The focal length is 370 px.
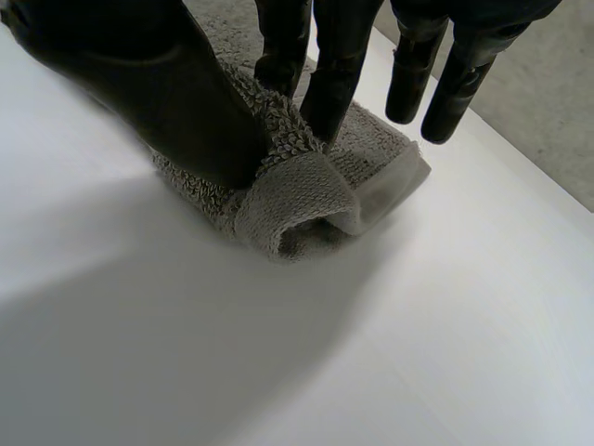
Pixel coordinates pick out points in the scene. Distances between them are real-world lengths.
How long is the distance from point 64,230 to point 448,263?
1.048 ft

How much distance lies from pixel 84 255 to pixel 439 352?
268 mm

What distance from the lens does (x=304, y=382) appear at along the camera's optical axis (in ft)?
0.783

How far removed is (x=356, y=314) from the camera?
0.924 ft

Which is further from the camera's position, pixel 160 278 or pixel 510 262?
pixel 510 262

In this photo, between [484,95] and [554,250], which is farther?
[484,95]

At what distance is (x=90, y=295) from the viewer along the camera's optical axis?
0.704 feet

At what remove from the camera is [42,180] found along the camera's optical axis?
23.3 cm

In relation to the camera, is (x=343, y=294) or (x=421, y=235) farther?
(x=421, y=235)

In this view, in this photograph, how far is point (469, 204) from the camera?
1.361 ft

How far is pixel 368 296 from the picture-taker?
0.295m

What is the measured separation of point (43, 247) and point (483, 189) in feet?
1.465

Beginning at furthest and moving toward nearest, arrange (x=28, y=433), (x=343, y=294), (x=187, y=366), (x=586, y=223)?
(x=586, y=223), (x=343, y=294), (x=187, y=366), (x=28, y=433)

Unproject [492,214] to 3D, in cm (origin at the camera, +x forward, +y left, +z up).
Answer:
(42.3, -23.1, 0.7)

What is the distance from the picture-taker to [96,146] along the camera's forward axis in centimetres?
26.3

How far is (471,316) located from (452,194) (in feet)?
0.483

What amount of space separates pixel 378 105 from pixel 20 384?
1.399 ft

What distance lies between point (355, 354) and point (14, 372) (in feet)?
0.668

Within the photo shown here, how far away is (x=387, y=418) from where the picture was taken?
24.7 centimetres

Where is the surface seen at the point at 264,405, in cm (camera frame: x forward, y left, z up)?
(22.2, 1.8, -11.3)

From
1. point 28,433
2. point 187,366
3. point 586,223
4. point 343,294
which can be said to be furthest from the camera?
point 586,223

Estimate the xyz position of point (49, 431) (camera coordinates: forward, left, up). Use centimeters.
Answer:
(17.7, 11.9, -10.3)

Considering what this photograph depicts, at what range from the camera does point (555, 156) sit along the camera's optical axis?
0.528 metres
